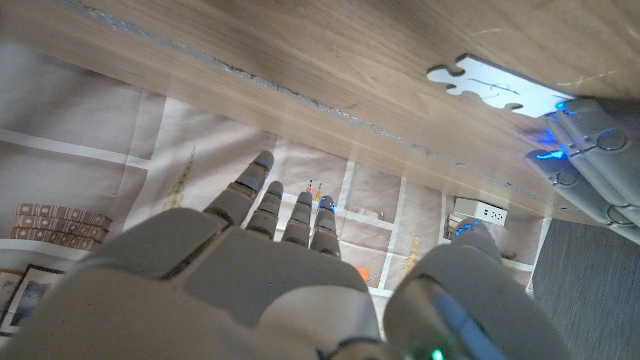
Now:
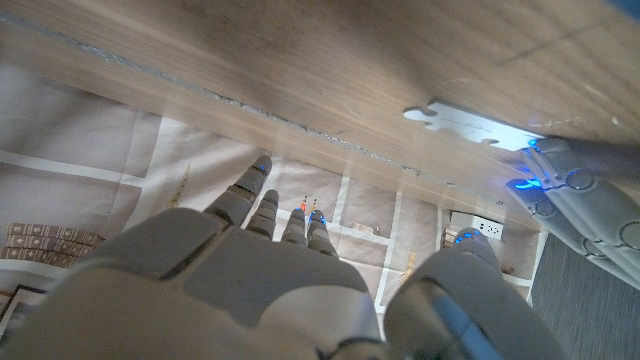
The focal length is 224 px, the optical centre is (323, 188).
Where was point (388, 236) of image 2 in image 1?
[392, 221]
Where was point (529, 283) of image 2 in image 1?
[531, 269]
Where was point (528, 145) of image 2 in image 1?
[555, 108]
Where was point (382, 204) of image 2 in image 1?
[387, 189]
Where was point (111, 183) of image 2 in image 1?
[117, 164]
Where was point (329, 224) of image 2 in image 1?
[335, 208]
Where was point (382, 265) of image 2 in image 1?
[386, 250]
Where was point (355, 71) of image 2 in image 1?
[379, 25]
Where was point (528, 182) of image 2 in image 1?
[549, 153]
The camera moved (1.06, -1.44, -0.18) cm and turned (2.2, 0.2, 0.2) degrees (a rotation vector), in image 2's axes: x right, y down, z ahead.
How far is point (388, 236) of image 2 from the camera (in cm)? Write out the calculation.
Match in image 1: (392, 221)
Lens distortion: small
Without the rotation = (392, 221) rotated by (-2.2, -0.2, -0.2) degrees = (392, 230)
Shift in y = 230 - 236 = -6 px, too small to triangulate
Depth ~ 59.3 cm
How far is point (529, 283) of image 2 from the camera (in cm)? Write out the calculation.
Match in image 1: (531, 269)
Lens distortion: small, but non-square pixels can throw off triangulation
Depth ~ 67.7 cm
